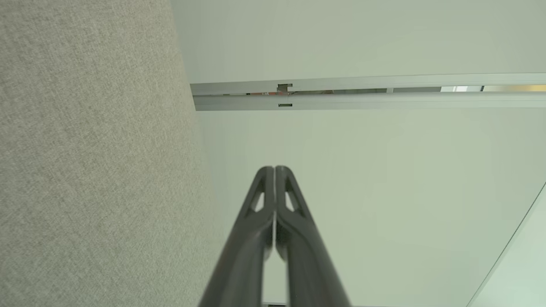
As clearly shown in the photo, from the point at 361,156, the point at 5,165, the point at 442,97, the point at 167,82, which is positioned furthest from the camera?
the point at 361,156

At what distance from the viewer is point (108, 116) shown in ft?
0.688

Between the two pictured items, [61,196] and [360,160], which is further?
[360,160]

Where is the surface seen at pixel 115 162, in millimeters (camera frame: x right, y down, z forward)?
(-123, 7, 217)

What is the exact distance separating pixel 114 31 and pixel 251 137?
0.548 metres

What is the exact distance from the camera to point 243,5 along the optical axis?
58.8cm

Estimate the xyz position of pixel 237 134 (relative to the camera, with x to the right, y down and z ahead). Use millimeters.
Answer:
(-94, -53, 758)

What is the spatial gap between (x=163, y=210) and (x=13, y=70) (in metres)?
0.185

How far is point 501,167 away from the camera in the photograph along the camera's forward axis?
0.771m

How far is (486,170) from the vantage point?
78.0 cm

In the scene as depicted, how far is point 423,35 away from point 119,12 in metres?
0.620

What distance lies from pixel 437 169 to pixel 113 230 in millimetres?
818

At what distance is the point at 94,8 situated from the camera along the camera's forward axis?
19.7 centimetres

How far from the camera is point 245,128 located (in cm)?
74.7

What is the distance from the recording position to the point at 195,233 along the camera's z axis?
37.3 centimetres

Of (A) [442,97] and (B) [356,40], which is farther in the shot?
(A) [442,97]

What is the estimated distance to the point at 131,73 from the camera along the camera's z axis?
0.242 meters

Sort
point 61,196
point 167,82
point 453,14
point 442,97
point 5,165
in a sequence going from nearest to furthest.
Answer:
point 5,165 < point 61,196 < point 167,82 < point 453,14 < point 442,97

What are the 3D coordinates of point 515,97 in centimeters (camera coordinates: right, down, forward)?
(59.0, -13.8, 67.8)

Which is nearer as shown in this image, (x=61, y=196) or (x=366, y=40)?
(x=61, y=196)

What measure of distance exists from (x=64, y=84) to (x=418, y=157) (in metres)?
0.800

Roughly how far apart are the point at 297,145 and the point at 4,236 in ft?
2.198

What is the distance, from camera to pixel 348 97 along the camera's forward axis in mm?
699
